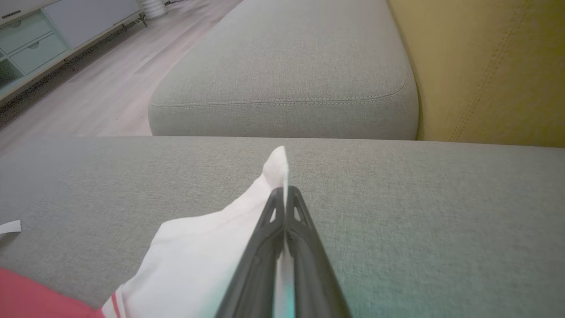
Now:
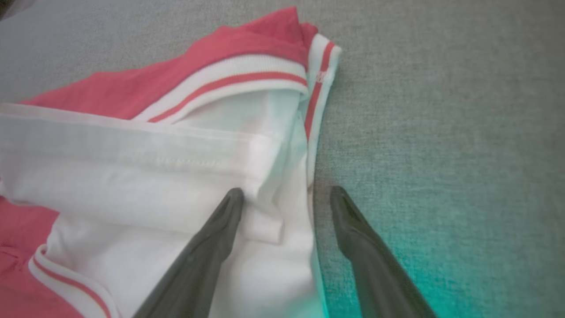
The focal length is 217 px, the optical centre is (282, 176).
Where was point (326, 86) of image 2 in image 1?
moved
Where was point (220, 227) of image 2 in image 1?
moved
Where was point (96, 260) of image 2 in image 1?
out of view
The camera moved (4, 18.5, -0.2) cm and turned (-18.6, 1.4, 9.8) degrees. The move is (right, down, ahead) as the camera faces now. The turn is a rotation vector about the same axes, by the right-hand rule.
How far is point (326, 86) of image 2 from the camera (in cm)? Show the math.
Same point in image 1: it moved, so can't triangulate
Depth ≈ 10.5 cm
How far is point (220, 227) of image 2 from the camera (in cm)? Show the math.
Same point in image 1: it moved, so can't triangulate
Depth ≈ 8.2 cm
